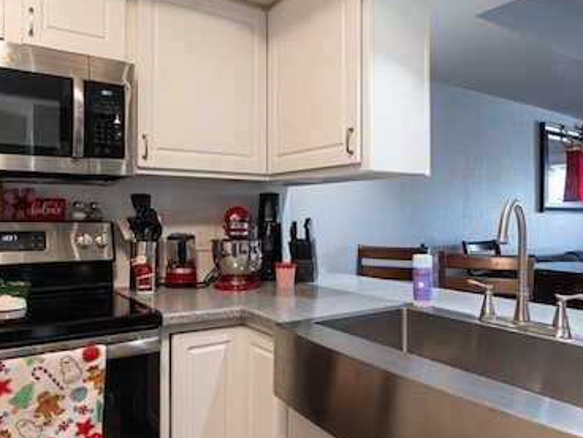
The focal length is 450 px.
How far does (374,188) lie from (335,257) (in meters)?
0.61

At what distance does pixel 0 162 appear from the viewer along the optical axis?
1.41 meters

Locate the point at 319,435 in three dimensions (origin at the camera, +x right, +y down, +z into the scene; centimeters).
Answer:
(7, 59, 124)

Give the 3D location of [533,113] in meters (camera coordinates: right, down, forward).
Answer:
(2.40, -1.06, 4.62)

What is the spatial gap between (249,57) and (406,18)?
2.28 ft

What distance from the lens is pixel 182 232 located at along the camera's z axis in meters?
2.10

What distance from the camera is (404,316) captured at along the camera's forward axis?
1593mm

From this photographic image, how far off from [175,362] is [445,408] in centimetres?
91

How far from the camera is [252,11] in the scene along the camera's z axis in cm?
200

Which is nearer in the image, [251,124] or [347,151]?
[347,151]

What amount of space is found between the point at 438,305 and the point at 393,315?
0.18 metres

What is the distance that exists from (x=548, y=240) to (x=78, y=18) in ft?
16.0

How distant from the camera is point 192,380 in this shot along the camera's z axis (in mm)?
1480

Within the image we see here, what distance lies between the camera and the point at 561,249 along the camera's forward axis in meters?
5.10

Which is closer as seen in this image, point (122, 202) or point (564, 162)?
point (122, 202)

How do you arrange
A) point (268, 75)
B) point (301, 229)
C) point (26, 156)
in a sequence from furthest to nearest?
point (301, 229)
point (268, 75)
point (26, 156)

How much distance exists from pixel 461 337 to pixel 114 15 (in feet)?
5.43

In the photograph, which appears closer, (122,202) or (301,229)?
(122,202)

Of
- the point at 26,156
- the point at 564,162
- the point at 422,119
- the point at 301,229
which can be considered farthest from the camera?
the point at 564,162

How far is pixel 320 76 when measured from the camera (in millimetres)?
1727

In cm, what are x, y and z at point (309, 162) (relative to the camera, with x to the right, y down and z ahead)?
(7, -22, 179)

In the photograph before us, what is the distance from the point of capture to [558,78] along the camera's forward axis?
10.8ft

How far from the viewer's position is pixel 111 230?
5.86ft
